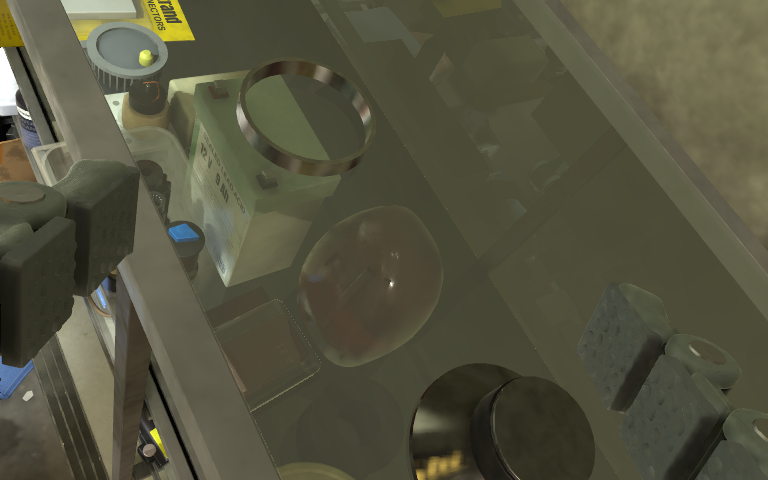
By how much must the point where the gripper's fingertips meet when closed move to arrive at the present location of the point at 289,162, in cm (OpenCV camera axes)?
(-5.2, -5.1, 19.6)

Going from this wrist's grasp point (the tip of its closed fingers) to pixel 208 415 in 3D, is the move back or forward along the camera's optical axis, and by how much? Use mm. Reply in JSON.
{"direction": "forward", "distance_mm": 115}

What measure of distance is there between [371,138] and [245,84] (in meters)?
0.082

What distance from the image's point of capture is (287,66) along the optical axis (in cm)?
38.6

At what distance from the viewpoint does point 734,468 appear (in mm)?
98

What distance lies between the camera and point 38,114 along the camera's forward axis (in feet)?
2.040

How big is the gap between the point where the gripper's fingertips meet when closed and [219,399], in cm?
15.4

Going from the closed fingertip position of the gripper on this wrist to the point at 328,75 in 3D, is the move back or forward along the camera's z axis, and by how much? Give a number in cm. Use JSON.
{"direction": "forward", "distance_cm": 24.5}

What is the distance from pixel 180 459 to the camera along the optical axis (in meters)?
0.503

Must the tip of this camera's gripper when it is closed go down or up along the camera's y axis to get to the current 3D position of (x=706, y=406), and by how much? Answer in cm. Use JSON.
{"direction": "down", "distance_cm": 2.4}

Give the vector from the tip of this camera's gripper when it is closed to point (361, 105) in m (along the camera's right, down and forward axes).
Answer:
(-0.012, -0.095, 0.243)

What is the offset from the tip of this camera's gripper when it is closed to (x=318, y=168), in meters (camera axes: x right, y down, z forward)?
(-0.036, -0.048, 0.201)

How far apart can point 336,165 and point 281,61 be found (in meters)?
0.083

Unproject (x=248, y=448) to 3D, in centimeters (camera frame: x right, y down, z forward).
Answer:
(-6.0, 9.2, 26.3)

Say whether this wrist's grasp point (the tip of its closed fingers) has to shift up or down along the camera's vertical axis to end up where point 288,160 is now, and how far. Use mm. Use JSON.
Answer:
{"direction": "up", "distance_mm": 52}

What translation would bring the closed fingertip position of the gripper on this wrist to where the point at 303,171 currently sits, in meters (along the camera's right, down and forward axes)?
(-0.045, -0.046, 0.201)

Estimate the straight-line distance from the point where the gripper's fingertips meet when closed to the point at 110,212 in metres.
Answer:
0.061

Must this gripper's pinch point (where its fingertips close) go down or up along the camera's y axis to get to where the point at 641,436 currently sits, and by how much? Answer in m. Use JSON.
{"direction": "down", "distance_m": 0.035}

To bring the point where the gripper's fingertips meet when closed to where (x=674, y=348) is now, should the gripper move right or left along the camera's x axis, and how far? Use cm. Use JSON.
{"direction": "right", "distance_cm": 6.4}

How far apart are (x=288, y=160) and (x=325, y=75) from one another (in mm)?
83
